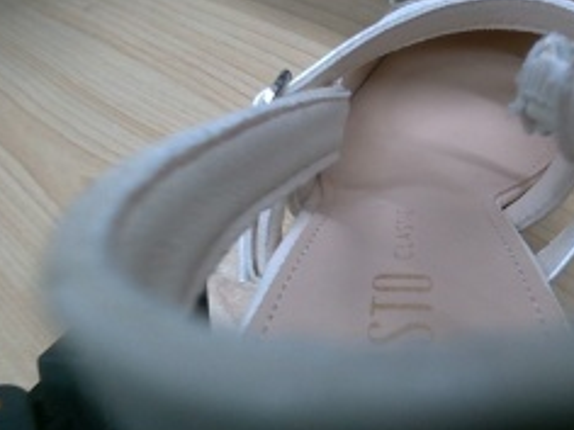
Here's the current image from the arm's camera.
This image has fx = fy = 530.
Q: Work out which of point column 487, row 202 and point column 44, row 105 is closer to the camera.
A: point column 487, row 202
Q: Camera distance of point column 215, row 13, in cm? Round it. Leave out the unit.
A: 26
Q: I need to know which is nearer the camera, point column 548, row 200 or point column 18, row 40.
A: point column 548, row 200
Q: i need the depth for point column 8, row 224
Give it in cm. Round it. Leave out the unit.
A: 19
